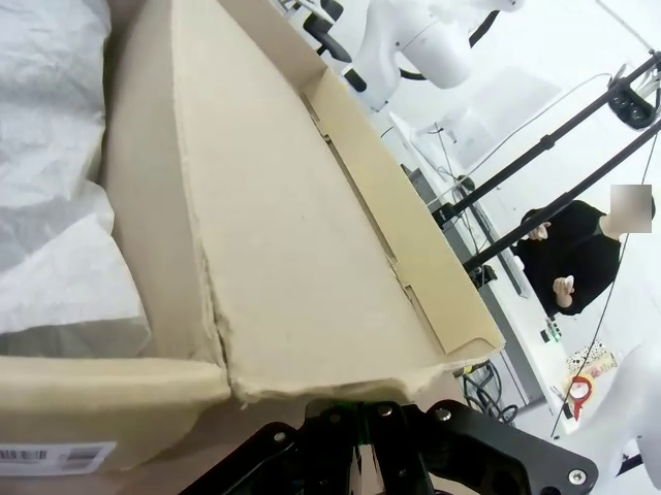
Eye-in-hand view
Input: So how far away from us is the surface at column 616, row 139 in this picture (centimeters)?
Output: 190.5 cm
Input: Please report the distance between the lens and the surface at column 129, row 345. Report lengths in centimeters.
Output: 8.5 cm
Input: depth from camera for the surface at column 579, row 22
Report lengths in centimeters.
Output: 203.0 cm
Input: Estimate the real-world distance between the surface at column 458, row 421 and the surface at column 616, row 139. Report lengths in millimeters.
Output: 2719 mm
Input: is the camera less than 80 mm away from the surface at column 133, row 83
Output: nope
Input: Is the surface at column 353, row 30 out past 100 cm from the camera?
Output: yep
